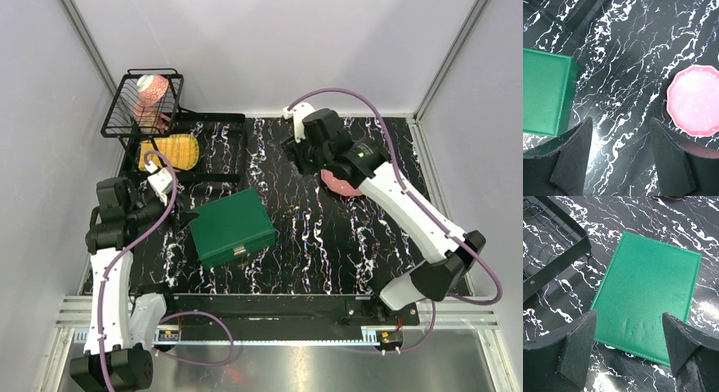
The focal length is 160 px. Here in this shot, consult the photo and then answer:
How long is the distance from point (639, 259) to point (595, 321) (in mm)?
202

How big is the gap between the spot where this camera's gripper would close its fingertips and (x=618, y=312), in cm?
13.1

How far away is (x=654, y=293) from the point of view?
0.29 metres

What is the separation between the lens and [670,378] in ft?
1.06

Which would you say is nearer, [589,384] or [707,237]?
[589,384]

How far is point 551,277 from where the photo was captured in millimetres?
365

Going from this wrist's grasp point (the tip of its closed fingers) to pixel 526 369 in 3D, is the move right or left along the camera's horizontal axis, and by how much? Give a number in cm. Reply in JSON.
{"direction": "left", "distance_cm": 4.1}

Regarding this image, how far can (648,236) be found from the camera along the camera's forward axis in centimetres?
44.0

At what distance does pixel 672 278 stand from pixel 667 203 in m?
0.31

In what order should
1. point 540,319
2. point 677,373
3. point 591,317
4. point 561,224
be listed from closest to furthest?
point 677,373 < point 591,317 < point 540,319 < point 561,224

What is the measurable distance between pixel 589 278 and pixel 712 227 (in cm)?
38.6

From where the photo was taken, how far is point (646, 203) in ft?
1.57

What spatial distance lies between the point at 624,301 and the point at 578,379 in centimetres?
19.1

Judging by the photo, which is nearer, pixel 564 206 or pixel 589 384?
pixel 589 384

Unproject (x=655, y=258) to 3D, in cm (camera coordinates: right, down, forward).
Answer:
(7.0, -7.0, 31.3)

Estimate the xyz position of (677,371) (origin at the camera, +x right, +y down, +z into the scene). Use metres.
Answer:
(0.037, 0.051, 0.100)

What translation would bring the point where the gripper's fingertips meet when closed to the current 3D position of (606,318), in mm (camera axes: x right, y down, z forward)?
(-33, 22, 128)

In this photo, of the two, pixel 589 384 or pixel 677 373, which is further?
pixel 589 384

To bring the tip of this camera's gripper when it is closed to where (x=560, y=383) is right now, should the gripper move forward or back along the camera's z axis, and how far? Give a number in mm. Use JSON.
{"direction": "back", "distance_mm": 72}

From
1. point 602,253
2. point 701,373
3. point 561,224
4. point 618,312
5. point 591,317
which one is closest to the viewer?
point 701,373

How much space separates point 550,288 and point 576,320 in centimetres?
30.8

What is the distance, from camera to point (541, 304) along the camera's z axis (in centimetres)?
37.8

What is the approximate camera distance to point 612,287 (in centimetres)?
29.5

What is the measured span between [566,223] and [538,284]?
0.18 metres

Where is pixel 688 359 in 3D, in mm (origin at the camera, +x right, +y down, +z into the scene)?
(37, 36, 83)

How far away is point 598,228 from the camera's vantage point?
449 mm

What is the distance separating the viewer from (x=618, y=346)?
0.26m
